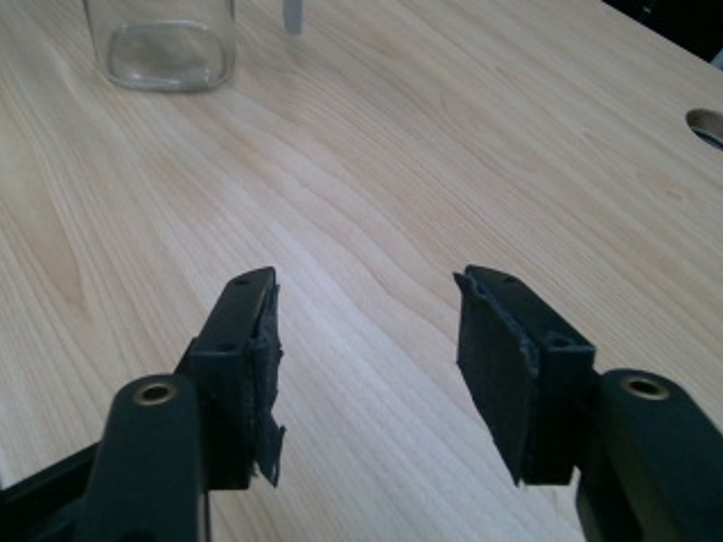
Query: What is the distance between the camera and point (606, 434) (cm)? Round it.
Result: 7 cm.
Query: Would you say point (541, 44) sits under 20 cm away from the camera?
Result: No.
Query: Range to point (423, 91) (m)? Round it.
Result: 0.31 m.
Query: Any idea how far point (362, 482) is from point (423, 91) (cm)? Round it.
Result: 24 cm.
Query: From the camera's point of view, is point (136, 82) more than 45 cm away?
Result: No.
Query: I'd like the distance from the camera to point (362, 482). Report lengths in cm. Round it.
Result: 16 cm.
